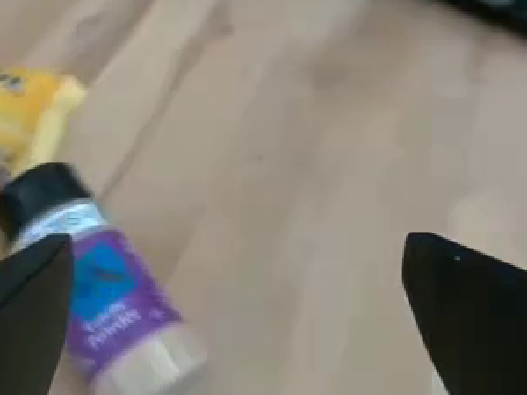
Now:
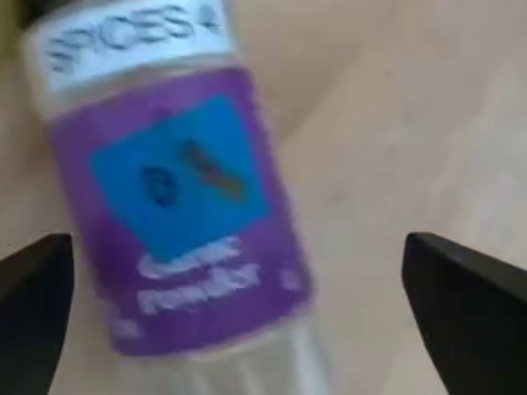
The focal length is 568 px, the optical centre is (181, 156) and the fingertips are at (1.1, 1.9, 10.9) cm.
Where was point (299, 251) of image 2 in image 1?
[162, 303]
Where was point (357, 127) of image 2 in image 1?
[213, 251]
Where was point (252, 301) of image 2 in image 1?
[139, 326]
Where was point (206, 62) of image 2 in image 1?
[91, 230]
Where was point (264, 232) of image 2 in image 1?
[137, 295]
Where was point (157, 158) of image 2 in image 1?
[79, 277]
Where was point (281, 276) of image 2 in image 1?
[152, 313]
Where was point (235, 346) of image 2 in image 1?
[133, 350]
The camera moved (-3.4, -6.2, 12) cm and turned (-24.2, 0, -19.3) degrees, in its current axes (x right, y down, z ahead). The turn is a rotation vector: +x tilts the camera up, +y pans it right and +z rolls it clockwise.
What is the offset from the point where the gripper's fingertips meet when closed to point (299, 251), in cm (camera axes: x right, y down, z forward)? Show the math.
Same point in image 1: (162, 303)
Lens distortion: small
Corrected for the turn = (162, 303) rotated by (24.2, 0, 19.3) degrees = (156, 49)
Parallax in y = 49 - 251 = -202 px
Pixels from centre = 49 - 156 = -107 px
Depth = (focal length × move down - pixels from centre × move ahead) / parallax = (568 × (-6.2) - (-107) × 12) / (-202) = (-3521.6 - (-1284)) / (-202) = -2237.6 / (-202) = 11.1 cm
Right of the camera = (x - centre x) × depth / focal length = (299 - 181) × 11.1 / 568 = 2.3 cm
Down from the camera = (y - centre y) × depth / focal length = (251 - 156) × 11.1 / 568 = 1.9 cm
From the fingertips = (right, down, depth) - fingertips = (2.3, 1.9, 11.1) - (1.1, 1.9, 10.9) = (1.2, 0.0, 0.2) cm
Between the fingers? yes
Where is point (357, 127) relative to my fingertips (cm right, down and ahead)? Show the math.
Same point in image 1: (213, 251)
Lens distortion: small
Corrected for the turn = (213, 251) rotated by (24.2, 0, 19.3) degrees = (221, 17)
Parallax in x = 221 - 357 = -136 px
Pixels from centre = 221 - 181 = 40 px
Depth = (focal length × move right - pixels from centre × move ahead) / parallax = (568 × (-3.4) - 40 × 12) / (-136) = (-1931.2 - 480) / (-136) = -2411.2 / (-136) = 17.7 cm
Right of the camera = (x - centre x) × depth / focal length = (357 - 181) × 17.7 / 568 = 5.5 cm
Down from the camera = (y - centre y) × depth / focal length = (127 - 156) × 17.7 / 568 = -0.9 cm
From the fingertips = (right, down, depth) - fingertips = (5.5, -0.9, 17.7) - (1.1, 1.9, 10.9) = (4.4, -2.8, 6.8) cm
Between the fingers? no
